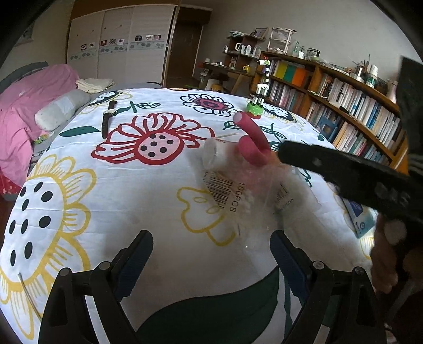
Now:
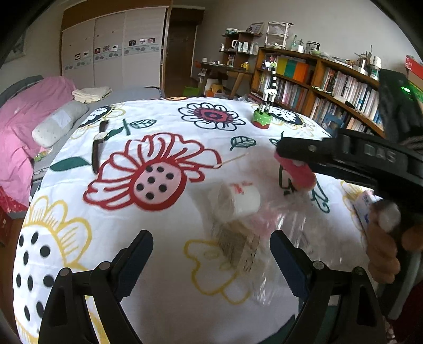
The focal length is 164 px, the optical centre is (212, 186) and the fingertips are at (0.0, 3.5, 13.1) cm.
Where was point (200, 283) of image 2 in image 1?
[188, 221]
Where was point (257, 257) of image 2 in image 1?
[241, 202]
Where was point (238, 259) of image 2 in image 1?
[225, 201]
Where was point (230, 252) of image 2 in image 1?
[217, 195]
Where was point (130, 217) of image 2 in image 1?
[133, 169]
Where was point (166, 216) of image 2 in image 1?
[164, 169]
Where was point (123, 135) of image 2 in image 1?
[130, 112]
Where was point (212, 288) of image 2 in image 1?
[199, 227]
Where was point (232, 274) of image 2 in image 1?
[218, 217]
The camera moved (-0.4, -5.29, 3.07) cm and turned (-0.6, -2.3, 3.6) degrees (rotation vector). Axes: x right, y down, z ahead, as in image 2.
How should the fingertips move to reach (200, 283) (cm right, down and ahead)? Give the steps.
In image 1: (188, 221)
Lens distortion: too large to triangulate
Depth ≈ 12.9 cm
Right of the camera ≈ -1.1 cm
Down from the camera ≈ 8.8 cm
Offset = (right, down, depth) − fingertips = (-1.1, 8.8, 12.9) − (0.0, 3.5, 13.1) = (-1.1, 5.3, -0.2) cm
Is that point where the fingertips would close? no
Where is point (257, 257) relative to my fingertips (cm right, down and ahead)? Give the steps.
In image 1: (241, 202)
Lens distortion: too large to triangulate
Depth ≈ 13.4 cm
Right of the camera ≈ 4.0 cm
Down from the camera ≈ 6.4 cm
Offset = (right, down, depth) − fingertips = (4.0, 6.4, 13.4) − (0.0, 3.5, 13.1) = (4.0, 2.9, 0.3) cm
Is that point where the fingertips would close? no
